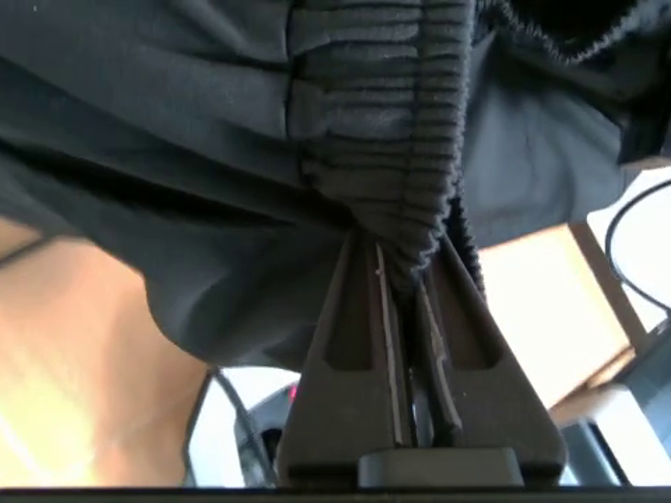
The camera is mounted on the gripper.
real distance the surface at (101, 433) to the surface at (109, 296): 30.2 centimetres
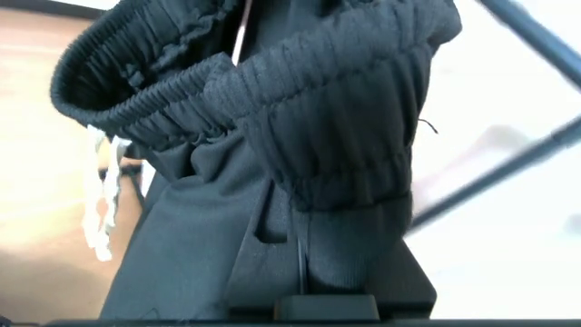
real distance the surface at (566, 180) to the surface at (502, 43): 27.8 centimetres
